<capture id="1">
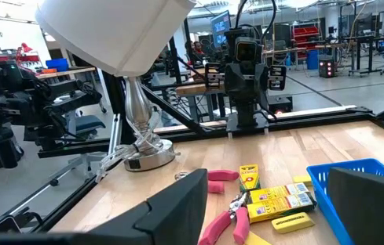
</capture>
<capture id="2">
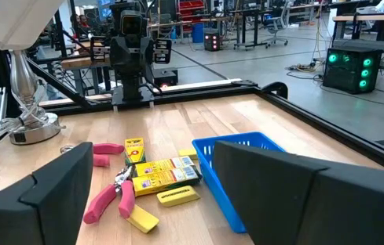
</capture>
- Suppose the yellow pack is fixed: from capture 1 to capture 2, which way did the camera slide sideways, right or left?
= right
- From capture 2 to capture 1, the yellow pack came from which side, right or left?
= left
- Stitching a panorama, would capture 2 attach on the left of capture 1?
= no
